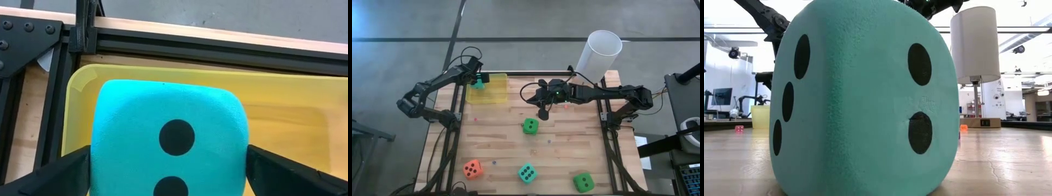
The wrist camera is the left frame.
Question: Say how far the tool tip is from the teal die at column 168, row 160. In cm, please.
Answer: 1.4 centimetres

